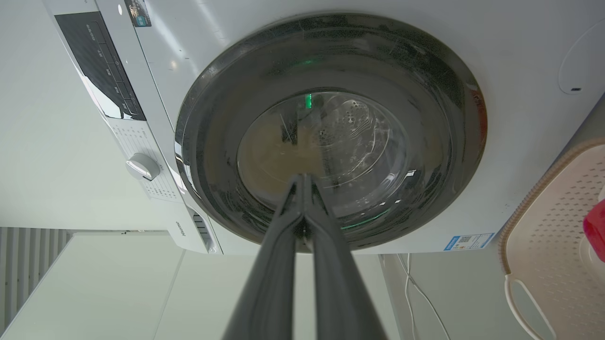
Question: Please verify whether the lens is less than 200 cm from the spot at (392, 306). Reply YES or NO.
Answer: YES

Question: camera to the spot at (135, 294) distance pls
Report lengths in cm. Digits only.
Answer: 133.0

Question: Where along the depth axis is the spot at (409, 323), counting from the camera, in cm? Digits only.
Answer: 111.7

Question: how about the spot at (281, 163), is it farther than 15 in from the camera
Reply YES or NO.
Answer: YES

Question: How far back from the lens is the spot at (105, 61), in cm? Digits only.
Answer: 34.8

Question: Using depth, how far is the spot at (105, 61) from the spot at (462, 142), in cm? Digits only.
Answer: 56.2

